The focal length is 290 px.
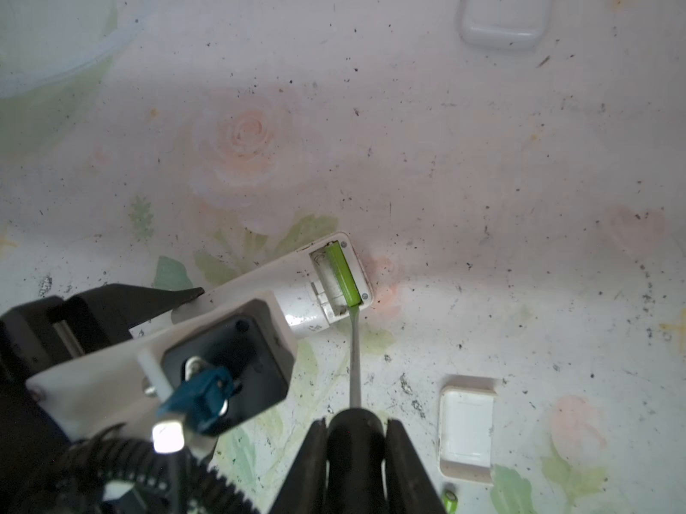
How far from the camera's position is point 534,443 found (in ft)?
0.60

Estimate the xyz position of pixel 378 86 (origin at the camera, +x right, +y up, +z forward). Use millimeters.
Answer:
(28, 120, 223)

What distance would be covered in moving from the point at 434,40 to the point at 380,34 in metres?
0.04

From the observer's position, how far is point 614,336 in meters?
0.18

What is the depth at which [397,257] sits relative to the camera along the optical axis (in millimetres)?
209

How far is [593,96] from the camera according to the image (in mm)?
195

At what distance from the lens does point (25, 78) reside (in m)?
0.28

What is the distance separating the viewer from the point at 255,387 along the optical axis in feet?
0.30

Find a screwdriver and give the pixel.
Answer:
(355, 356)

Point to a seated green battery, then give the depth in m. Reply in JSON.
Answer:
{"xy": [343, 275], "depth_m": 0.195}

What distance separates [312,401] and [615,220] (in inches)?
9.47

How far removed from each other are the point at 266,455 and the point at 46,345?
0.16 m

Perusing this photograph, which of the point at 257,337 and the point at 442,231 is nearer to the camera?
the point at 257,337

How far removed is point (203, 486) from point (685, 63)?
1.103ft

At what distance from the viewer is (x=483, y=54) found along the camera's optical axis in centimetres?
21.1

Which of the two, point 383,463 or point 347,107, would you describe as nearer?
point 383,463

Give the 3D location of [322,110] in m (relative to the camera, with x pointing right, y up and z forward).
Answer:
(-0.016, 0.105, 0.229)

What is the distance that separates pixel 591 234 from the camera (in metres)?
0.19

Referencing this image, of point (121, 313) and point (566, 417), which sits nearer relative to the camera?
point (121, 313)
